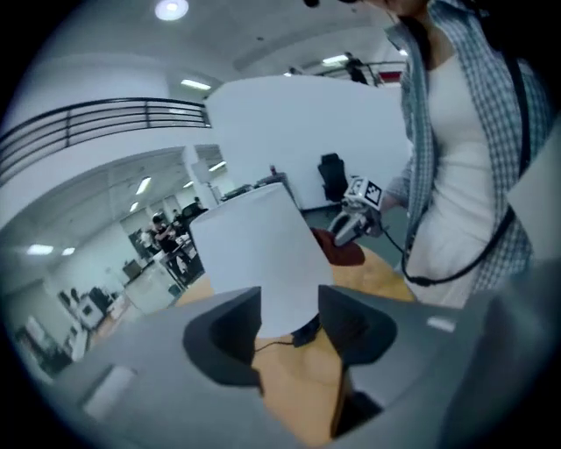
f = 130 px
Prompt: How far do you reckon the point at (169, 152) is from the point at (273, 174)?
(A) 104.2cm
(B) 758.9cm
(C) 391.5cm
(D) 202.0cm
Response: D

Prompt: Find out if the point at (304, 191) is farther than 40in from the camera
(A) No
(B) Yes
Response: B

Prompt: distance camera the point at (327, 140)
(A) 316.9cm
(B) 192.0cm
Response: B

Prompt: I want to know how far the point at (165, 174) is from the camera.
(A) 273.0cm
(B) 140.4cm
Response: A

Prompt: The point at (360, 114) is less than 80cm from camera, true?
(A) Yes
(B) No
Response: B

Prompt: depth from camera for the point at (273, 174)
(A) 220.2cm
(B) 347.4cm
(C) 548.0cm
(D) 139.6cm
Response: A

